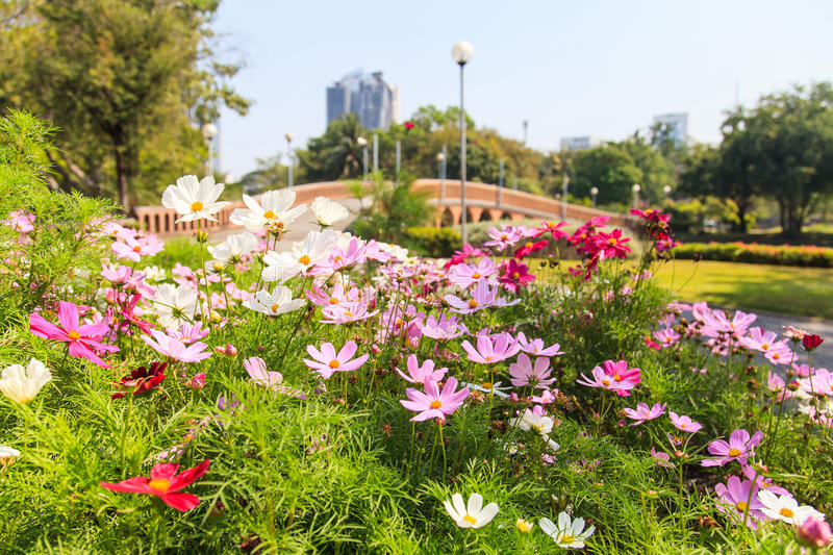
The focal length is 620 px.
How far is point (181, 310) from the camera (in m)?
0.580
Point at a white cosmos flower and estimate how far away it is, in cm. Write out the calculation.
Position in the image: (268, 211)
Edges: (230, 220), (305, 204)
Size in pixels = sqrt((305 - 230)^2 + (220 - 204)^2) = 77 px
Real size ≈ 7.0 cm
Distance = focal length * real size / size in pixels = 620 * 7.0 / 77 = 56.4 cm
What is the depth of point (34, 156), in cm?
60.5
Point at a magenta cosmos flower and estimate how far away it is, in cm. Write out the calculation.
Position in the image: (165, 484)
Edges: (102, 486), (207, 471)
Size in pixels = sqrt((207 - 102)^2 + (486 - 471)^2) = 106 px
Real size ≈ 8.0 cm
Distance = focal length * real size / size in pixels = 620 * 8.0 / 106 = 46.8 cm
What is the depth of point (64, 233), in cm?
60.7
